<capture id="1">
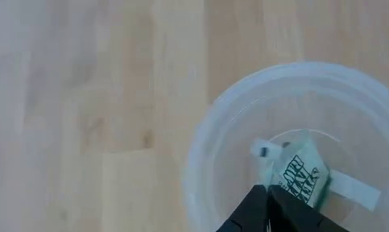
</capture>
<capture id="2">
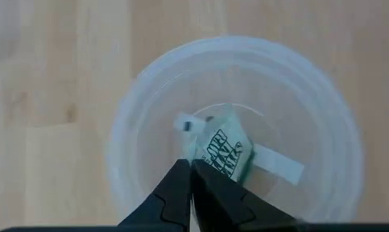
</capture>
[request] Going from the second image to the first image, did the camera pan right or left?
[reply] left
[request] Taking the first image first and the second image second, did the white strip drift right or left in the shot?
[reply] left
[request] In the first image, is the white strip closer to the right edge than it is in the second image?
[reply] yes
